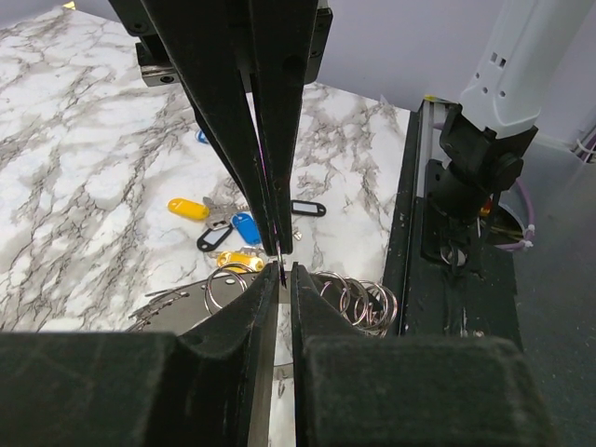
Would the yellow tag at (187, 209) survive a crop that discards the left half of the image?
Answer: no
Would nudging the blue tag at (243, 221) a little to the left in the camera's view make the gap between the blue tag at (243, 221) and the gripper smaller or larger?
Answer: larger
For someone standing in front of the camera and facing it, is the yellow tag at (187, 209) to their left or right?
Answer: right
